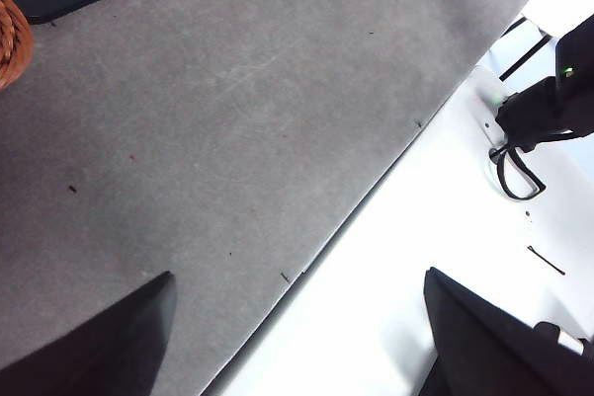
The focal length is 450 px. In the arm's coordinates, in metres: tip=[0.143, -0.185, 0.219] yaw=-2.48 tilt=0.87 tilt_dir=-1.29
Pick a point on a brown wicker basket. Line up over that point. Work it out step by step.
Brown wicker basket: at (5, 38)
Going straight down, the gripper lands at: (179, 339)
Error right in the picture ≈ -0.120 m
Error up in the picture ≈ 0.143 m
Picture right, in the arm's axes = (cos(yaw), sin(yaw)) = (cos(-2.48), sin(-2.48)) = (-0.789, -0.614)
Picture up, in the arm's axes = (-sin(yaw), cos(yaw)) = (0.614, -0.789)
Move = error right · picture right + error up · picture up = -0.120 · (-0.789, -0.614) + 0.143 · (0.614, -0.789) = (0.182, -0.039) m
New position = tip + move = (0.143, -0.185) + (0.182, -0.039) = (0.325, -0.224) m
Length of the move = √(0.182² + (-0.039)²) = 0.186 m
Lined up to begin with (within 0.02 m)? 0.186 ≥ 0.02, so no
